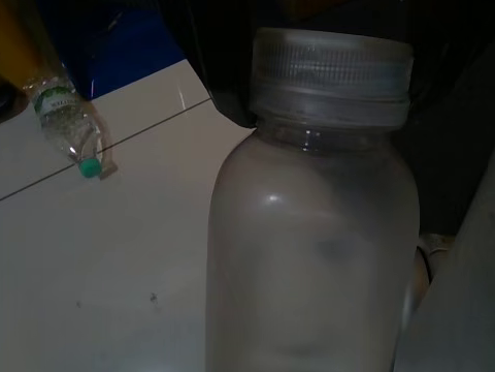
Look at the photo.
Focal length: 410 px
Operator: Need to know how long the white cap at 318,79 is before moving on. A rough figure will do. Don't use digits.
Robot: Thirty-two millimetres.
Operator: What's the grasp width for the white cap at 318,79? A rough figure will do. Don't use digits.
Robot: Eighteen millimetres.
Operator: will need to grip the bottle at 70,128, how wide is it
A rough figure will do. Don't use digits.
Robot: Sixty-three millimetres.
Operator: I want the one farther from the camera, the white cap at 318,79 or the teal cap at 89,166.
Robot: The teal cap.
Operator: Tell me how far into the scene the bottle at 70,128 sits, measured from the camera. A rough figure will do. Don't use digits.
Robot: Five hundred fifty-five millimetres.
